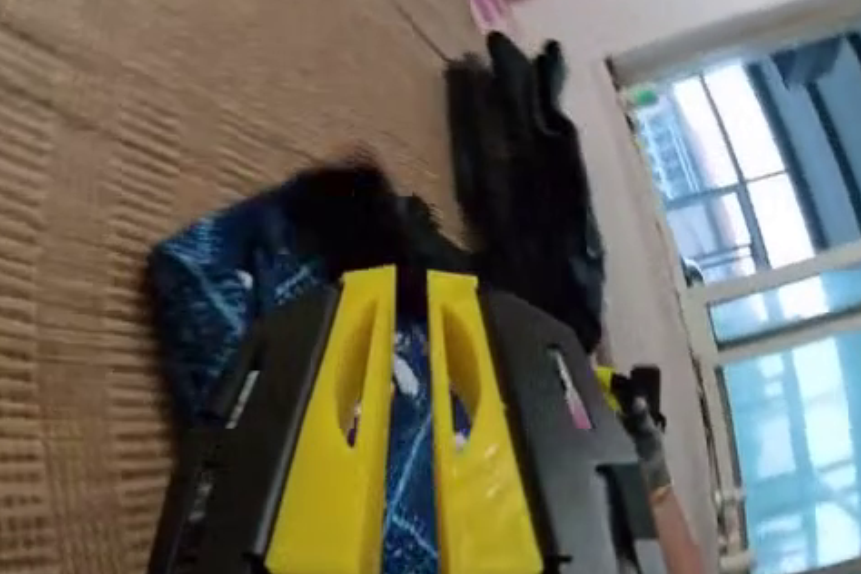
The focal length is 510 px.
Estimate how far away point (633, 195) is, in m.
1.544
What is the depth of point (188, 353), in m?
0.219
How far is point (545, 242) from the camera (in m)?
0.651
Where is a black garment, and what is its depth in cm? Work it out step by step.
Location: (524, 197)
Opposite edges: (464, 209), (587, 183)
Size in pixels = √((587 - 464)² + (209 - 183)²) = 126 px
Actual size ≈ 15.7 cm
Depth = focal length × actual size / size in pixels = 510 × 15.7 / 126 = 63.5 cm
